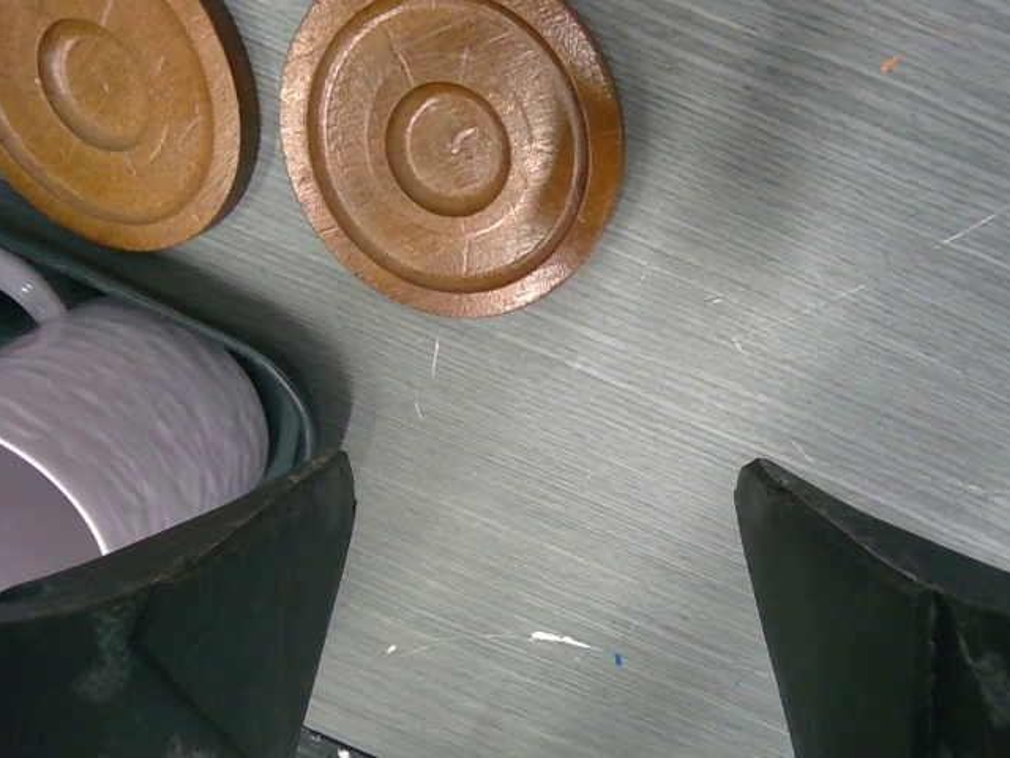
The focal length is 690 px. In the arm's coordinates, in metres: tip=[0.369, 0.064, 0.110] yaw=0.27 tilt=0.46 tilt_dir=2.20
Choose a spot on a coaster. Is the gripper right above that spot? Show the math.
Coaster: at (450, 106)
Going straight down, the gripper lands at: (596, 319)
Gap right in the image ≈ -0.045 m
Gap up in the image ≈ 0.070 m
Image right, in the arm's axes = (cos(yaw), sin(yaw)) = (cos(0.27), sin(0.27)) = (0.964, 0.267)
Image up, in the arm's axes = (-sin(yaw), cos(yaw)) = (-0.267, 0.964)
Move = gap right * image right + gap up * image up = -0.045 * (0.964, 0.267) + 0.070 * (-0.267, 0.964) = (-0.062, 0.055) m
New position = tip + move = (0.369, 0.064) + (-0.062, 0.055) = (0.307, 0.119) m
Length of the move = sqrt((-0.062)^2 + 0.055^2) = 0.083 m
Lined up (within 0.02 m)? 0.083 >= 0.02, so no
